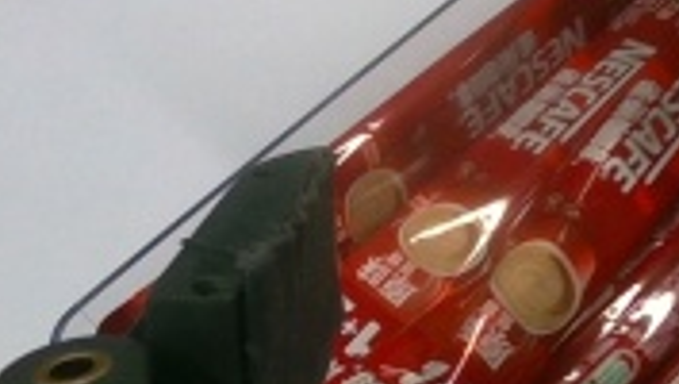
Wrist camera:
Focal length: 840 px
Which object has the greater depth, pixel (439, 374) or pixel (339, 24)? Pixel (339, 24).
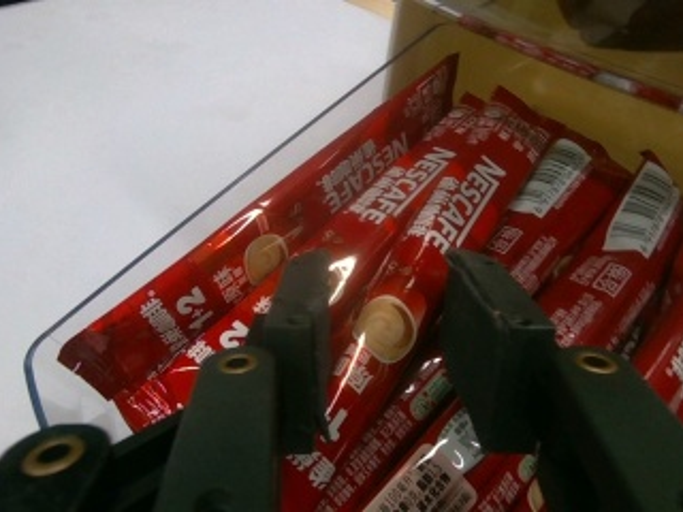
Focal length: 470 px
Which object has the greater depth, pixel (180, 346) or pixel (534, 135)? Pixel (534, 135).
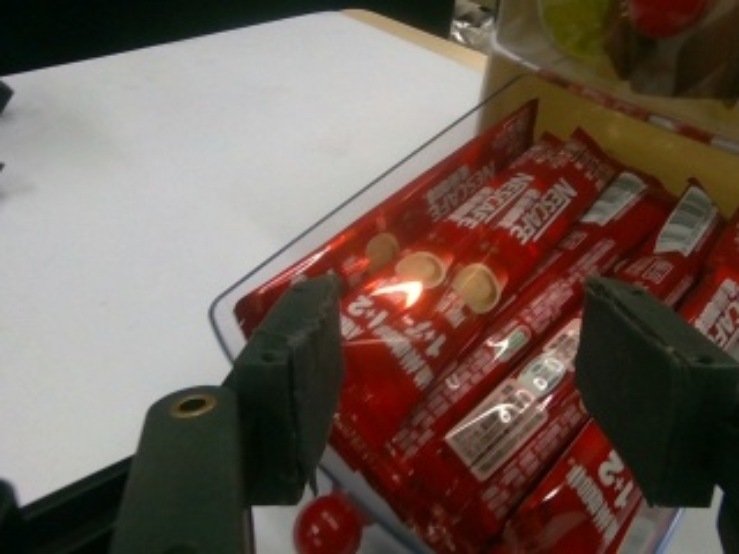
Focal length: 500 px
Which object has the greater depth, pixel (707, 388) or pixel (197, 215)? Pixel (197, 215).
